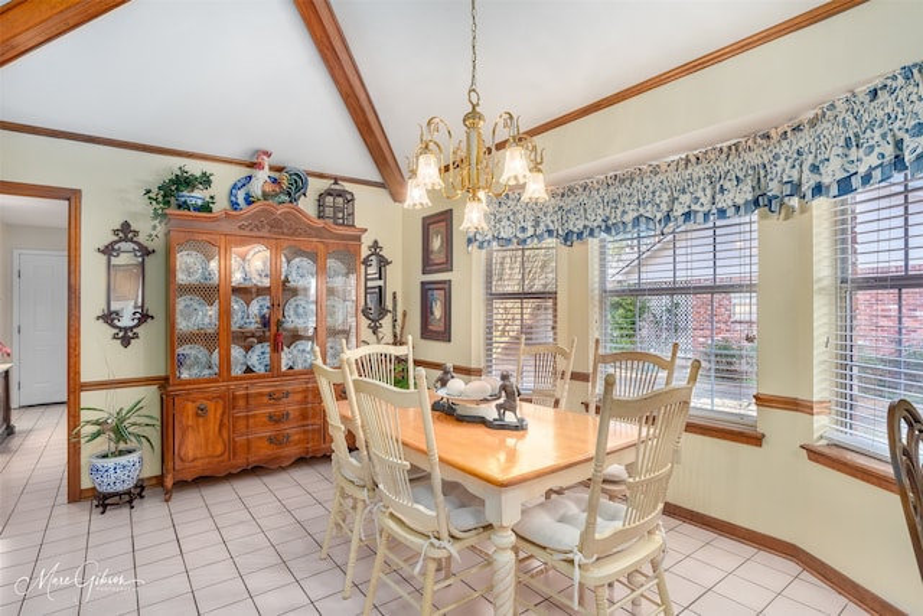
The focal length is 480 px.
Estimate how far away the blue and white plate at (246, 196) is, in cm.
377.1
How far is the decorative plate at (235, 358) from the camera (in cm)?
360.5
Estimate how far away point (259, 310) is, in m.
3.721
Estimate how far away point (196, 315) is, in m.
3.468
